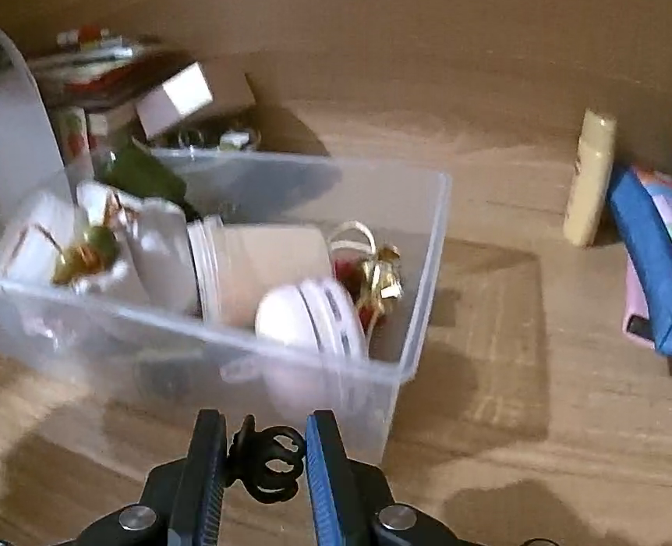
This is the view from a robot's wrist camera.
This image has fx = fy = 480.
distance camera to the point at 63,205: 22.2 cm.
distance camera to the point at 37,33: 40.1 cm.
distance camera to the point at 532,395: 22.9 cm.
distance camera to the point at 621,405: 22.0 cm.
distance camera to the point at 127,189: 27.3 cm.
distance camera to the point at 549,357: 25.1 cm.
